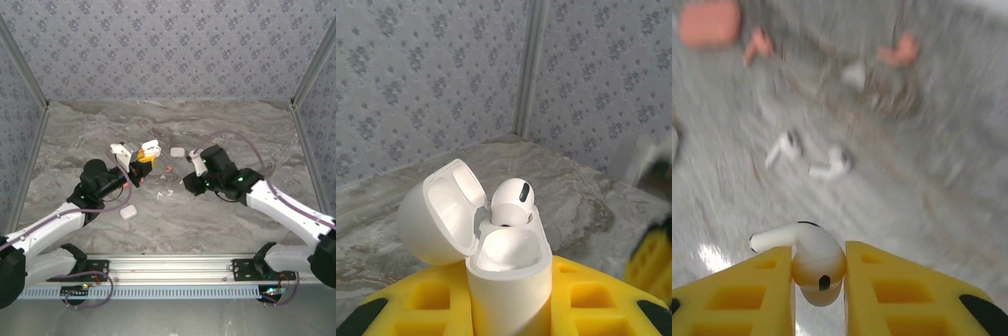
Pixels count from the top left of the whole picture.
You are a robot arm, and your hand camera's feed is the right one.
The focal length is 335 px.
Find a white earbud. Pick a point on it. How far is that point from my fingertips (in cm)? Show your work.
Where the fingertips would meet: pixel (819, 260), depth ≈ 9.4 cm
White earbud: pixel (814, 258), depth ≈ 8.7 cm
Forward = object depth - fingertip depth = 8.7 - 9.4 = -0.7 cm
Right of the fingertips ≈ -0.1 cm
Down from the fingertips ≈ -0.3 cm
Total distance = √(forward² + right² + down²) = √((-0.7)² + (-0.1)² + (-0.3)²) = 0.8 cm
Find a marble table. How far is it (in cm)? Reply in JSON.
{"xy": [985, 151], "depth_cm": 22.9}
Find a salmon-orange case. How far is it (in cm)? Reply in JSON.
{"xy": [709, 21], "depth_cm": 29.9}
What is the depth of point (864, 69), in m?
0.268
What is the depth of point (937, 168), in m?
0.235
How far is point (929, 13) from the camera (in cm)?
26.5
